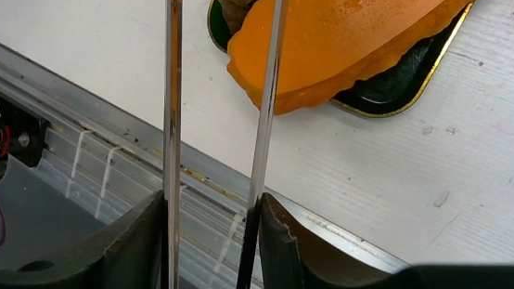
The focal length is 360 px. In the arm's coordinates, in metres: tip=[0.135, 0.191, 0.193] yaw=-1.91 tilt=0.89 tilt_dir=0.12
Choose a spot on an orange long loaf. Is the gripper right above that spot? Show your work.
Orange long loaf: pixel (366, 6)
Spot straight below the gripper: (321, 159)
Offset right in the image: about 0.040 m
Offset up in the image: about 0.102 m
Image right, in the arm's axes = (cos(yaw), sin(yaw)) = (cos(-1.91), sin(-1.91)) = (-0.333, -0.943)
Image up, in the arm's axes = (-sin(yaw), cos(yaw)) = (0.943, -0.333)
Move = offset right * image right + offset up * image up = 0.040 * (-0.333, -0.943) + 0.102 * (0.943, -0.333) = (0.083, -0.072) m
New position = tip + move = (0.135, 0.191) + (0.083, -0.072) = (0.218, 0.119) m
Distance to move = sqrt(0.083^2 + (-0.072)^2) = 0.110 m
Lined up (within 0.02 m)? 0.110 >= 0.02, so no
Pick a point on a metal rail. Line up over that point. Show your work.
Metal rail: pixel (116, 155)
Spot straight below the gripper: (321, 159)
Offset right in the image: about -0.234 m
Offset up in the image: about -0.009 m
Image right, in the arm's axes = (cos(yaw), sin(yaw)) = (cos(-1.91), sin(-1.91)) = (-0.333, -0.943)
Image up, in the arm's axes = (-sin(yaw), cos(yaw)) = (0.943, -0.333)
Move = offset right * image right + offset up * image up = -0.234 * (-0.333, -0.943) + (-0.009) * (0.943, -0.333) = (0.069, 0.224) m
New position = tip + move = (0.135, 0.191) + (0.069, 0.224) = (0.204, 0.415) m
Distance to move = sqrt(0.069^2 + 0.224^2) = 0.234 m
Lined up before moving (within 0.02 m)? 0.234 >= 0.02, so no
